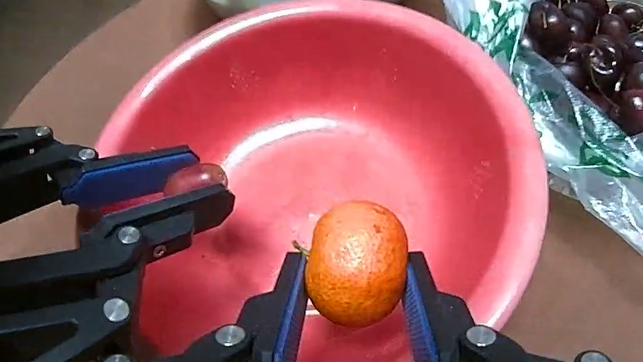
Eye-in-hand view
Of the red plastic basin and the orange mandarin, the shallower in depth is the orange mandarin.
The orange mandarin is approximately 29 mm in width.
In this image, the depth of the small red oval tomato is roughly 144 mm.
